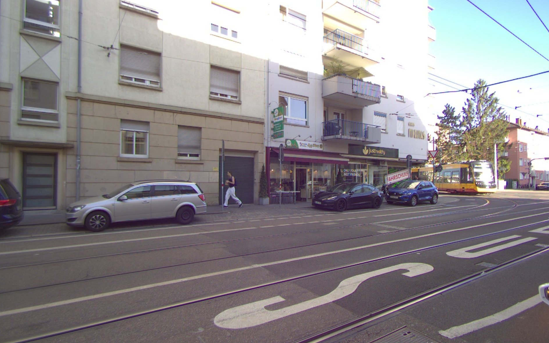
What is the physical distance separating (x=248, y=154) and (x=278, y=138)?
215cm

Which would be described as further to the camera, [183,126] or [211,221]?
[183,126]

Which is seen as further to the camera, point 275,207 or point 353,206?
point 353,206

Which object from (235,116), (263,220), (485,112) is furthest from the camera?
(485,112)

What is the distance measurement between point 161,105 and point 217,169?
13.4ft

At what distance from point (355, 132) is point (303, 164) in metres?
4.61

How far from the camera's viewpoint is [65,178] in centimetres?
1153

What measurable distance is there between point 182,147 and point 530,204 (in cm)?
1930

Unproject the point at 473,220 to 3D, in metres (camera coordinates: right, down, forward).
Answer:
(6.92, 1.64, 9.87)

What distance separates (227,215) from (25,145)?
8019mm

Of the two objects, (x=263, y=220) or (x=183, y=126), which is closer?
(x=263, y=220)

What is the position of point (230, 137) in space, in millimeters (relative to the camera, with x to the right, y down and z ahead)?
(-2368, -1763, 15554)

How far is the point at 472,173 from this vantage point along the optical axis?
30052 mm

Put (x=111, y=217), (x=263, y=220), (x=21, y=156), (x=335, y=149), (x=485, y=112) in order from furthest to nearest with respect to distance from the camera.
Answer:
1. (x=485, y=112)
2. (x=335, y=149)
3. (x=21, y=156)
4. (x=263, y=220)
5. (x=111, y=217)

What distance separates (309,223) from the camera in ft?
30.6

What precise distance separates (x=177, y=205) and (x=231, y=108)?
7099 millimetres

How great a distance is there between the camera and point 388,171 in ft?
84.3

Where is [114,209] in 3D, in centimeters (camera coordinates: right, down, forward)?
(-507, 115, 906)

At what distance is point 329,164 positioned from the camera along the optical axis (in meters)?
20.6

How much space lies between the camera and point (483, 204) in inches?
613

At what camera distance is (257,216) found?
11888 millimetres

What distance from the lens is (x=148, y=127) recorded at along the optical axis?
43.6 ft

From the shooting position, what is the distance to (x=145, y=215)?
31.6 feet
